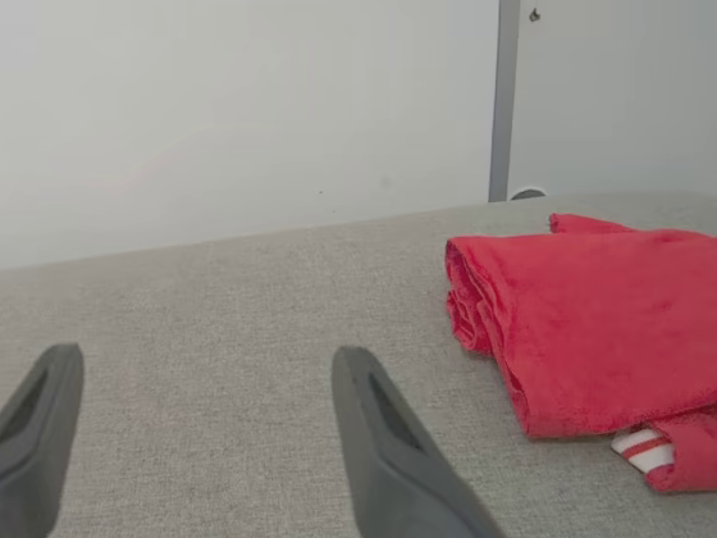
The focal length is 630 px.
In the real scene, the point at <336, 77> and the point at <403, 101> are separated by 6.9 cm, point to point.
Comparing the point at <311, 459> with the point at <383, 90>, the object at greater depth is the point at <383, 90>.
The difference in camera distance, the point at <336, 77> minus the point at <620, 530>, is 33.9 cm.
